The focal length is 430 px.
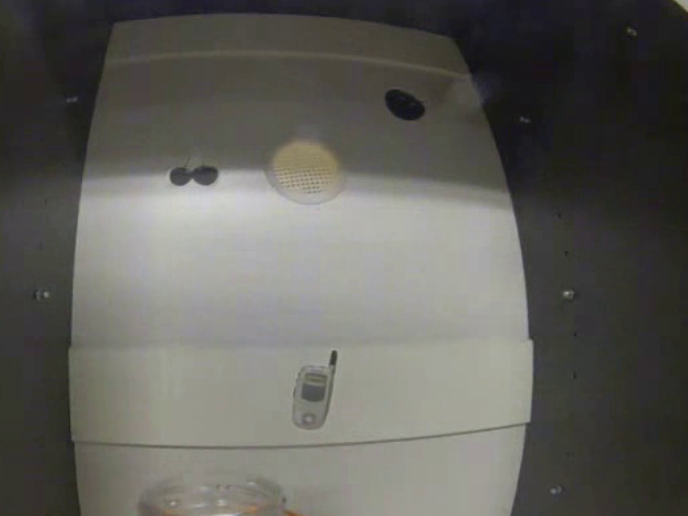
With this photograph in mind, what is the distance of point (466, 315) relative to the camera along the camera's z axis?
315mm

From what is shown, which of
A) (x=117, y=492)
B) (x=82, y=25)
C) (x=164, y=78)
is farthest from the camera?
(x=164, y=78)

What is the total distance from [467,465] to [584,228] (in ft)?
0.709

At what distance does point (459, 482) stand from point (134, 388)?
257 millimetres

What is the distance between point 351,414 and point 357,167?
0.701 feet

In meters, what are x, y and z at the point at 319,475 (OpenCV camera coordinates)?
(-0.009, 0.167, 0.251)

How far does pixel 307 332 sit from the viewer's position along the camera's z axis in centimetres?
28.1

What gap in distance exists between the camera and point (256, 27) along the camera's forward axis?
374mm

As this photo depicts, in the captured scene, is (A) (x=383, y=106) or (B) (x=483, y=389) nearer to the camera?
(B) (x=483, y=389)

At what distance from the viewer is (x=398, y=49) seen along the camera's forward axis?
404 millimetres

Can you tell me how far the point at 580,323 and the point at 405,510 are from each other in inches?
7.85

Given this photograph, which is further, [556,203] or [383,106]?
[383,106]

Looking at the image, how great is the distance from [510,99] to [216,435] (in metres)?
0.406

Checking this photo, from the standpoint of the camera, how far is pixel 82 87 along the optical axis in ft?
0.882

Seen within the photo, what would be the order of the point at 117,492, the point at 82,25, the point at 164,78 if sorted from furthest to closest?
the point at 164,78 > the point at 82,25 > the point at 117,492

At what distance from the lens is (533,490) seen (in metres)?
0.267

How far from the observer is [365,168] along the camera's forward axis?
0.336 metres

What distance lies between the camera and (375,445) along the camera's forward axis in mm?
267

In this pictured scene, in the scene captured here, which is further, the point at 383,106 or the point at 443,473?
the point at 383,106

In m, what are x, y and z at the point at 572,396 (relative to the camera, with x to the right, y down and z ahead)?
(0.175, 0.101, 0.261)

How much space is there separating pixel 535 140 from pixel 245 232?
25.9 cm

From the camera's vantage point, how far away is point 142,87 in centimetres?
32.0

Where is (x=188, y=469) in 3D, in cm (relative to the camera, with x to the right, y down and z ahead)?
(-9.8, 15.9, 23.1)
